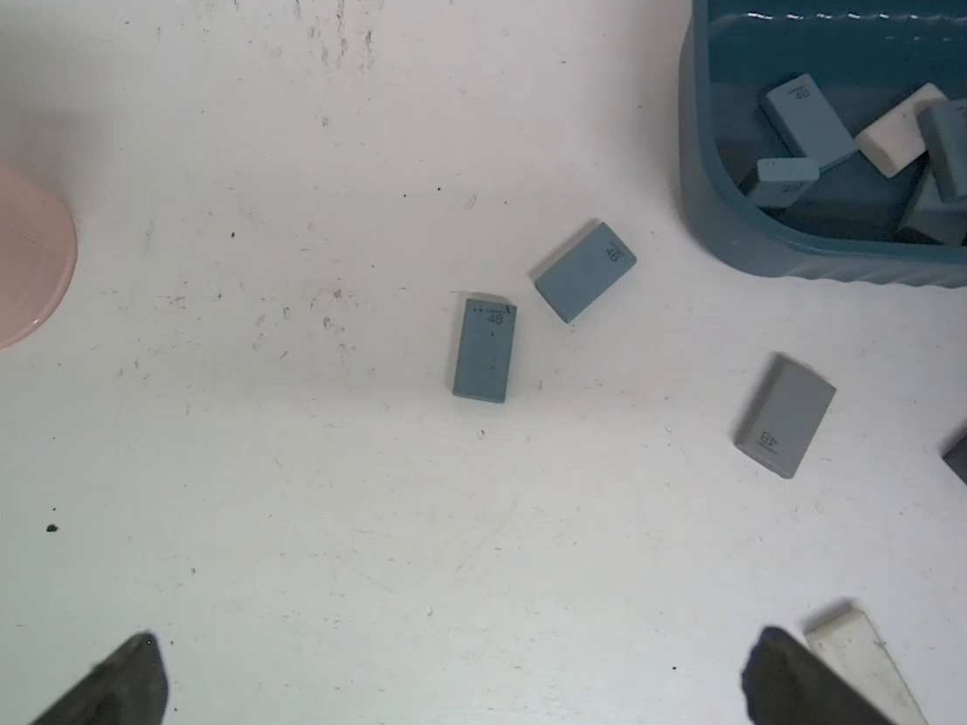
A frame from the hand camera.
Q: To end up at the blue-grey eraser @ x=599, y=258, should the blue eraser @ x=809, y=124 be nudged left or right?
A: left
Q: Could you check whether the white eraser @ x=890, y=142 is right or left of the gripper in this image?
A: right
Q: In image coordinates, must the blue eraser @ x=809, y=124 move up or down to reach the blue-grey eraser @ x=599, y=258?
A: down
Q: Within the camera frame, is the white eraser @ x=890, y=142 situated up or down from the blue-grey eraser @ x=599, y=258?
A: up
